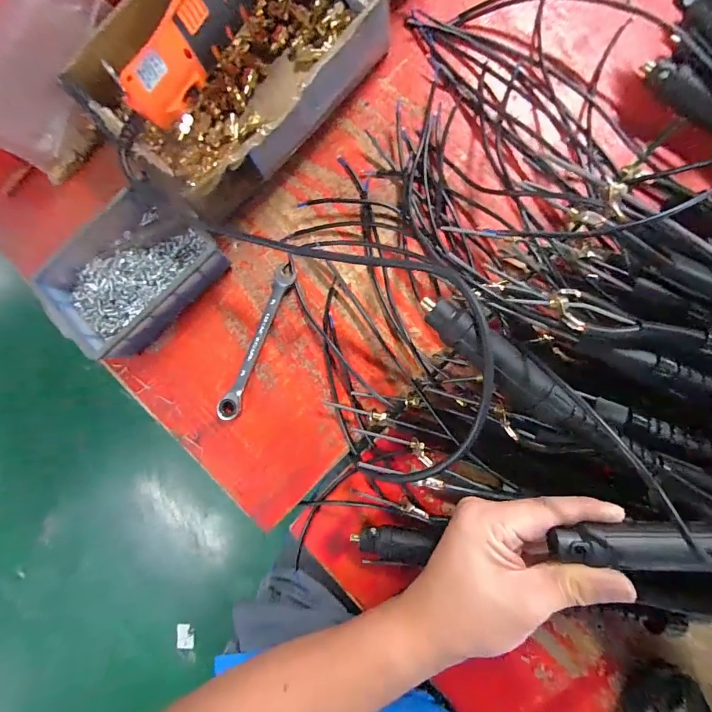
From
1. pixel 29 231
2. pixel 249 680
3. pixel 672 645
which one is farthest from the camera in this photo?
pixel 29 231

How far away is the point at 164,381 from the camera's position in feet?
1.22

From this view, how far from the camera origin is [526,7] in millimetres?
363

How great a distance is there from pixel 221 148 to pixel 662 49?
41.3 cm

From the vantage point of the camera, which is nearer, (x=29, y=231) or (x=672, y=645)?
(x=672, y=645)

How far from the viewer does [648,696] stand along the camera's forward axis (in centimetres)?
31.0

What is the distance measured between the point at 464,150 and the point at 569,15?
6.25 inches

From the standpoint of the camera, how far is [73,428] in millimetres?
1144

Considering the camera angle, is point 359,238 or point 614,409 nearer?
point 614,409

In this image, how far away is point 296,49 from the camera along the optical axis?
0.37 metres

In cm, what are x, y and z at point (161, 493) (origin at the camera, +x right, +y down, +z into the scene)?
(-58.2, 41.2, 115.1)

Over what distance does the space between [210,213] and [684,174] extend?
0.42m

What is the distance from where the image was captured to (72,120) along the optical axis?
1.195 feet

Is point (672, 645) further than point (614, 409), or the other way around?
point (672, 645)

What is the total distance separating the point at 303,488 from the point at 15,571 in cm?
149.1

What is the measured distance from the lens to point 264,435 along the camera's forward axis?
361mm

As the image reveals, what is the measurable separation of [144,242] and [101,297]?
6.3 centimetres

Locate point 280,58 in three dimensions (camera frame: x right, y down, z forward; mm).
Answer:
(-74, -292, 379)

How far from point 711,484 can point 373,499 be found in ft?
0.81

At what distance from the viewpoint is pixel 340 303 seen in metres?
0.36

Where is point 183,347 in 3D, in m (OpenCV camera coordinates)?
(-0.168, -0.009, 0.375)

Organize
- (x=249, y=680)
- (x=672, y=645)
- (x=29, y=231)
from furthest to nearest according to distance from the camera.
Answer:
(x=29, y=231) > (x=672, y=645) > (x=249, y=680)

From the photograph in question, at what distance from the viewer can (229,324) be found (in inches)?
14.57
